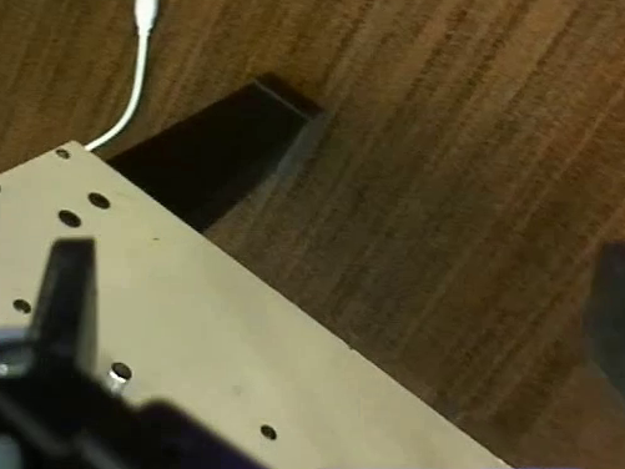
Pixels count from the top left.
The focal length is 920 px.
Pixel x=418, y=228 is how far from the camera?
~1.23 m
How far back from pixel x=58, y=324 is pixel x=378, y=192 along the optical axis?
~1.11 m
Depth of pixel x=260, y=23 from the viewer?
~1.22 m
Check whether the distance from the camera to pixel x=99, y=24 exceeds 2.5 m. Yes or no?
no
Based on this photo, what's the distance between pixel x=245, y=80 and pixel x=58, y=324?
~1.15 m
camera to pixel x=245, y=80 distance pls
~1.25 m
